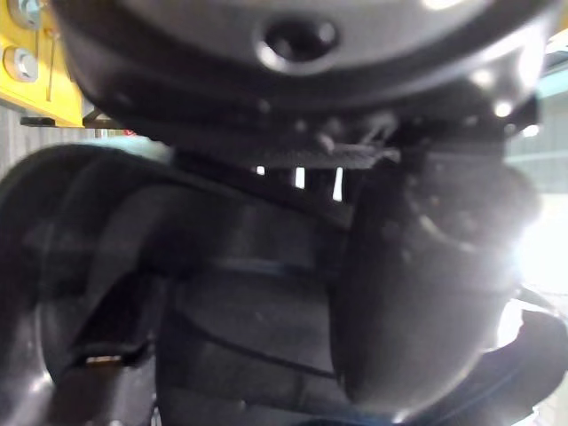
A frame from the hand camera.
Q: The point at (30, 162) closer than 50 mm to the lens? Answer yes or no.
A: no
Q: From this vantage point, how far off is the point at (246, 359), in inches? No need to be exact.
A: Close to 4 in.
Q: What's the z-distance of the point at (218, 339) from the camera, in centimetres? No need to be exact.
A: It's roughly 11 cm from the lens.
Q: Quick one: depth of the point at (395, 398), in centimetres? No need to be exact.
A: 7 cm, roughly.
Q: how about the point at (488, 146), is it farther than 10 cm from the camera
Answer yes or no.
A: no
